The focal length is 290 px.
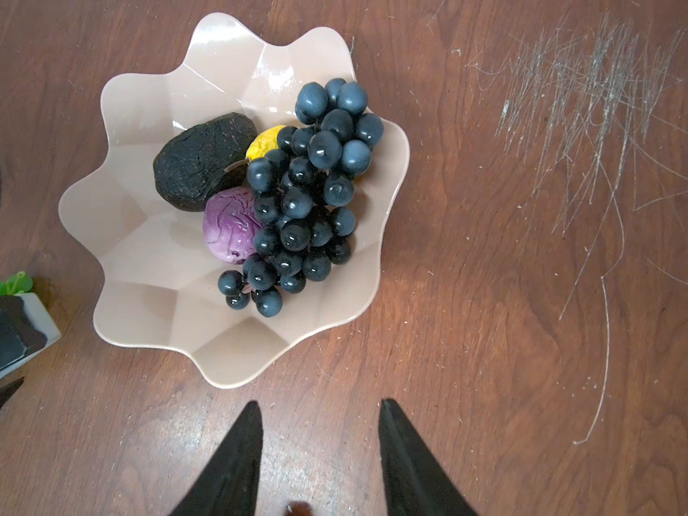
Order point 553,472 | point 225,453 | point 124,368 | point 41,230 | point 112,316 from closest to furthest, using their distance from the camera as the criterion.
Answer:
point 225,453
point 112,316
point 553,472
point 124,368
point 41,230

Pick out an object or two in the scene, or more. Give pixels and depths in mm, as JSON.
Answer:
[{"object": "fruit bowl", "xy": [139, 313], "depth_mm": 204}]

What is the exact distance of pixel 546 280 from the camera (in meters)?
0.239

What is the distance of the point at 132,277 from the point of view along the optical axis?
0.218 meters

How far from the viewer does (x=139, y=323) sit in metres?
0.199

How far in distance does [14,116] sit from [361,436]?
491 mm

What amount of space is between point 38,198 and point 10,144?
0.266 ft

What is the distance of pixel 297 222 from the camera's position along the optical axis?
170mm

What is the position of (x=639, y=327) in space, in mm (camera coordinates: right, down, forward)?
(214, 47, 231)

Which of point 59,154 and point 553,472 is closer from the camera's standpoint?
point 553,472

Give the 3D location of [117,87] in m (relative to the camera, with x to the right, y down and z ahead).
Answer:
(-0.182, -0.129, 0.215)

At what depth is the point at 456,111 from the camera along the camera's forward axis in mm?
263

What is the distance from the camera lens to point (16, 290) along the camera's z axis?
24.8 centimetres

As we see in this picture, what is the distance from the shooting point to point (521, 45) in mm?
268

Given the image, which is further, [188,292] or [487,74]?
[487,74]

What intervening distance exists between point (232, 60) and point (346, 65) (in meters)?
0.099

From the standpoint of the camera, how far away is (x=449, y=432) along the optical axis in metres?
0.228

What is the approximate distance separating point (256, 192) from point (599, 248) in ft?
0.853
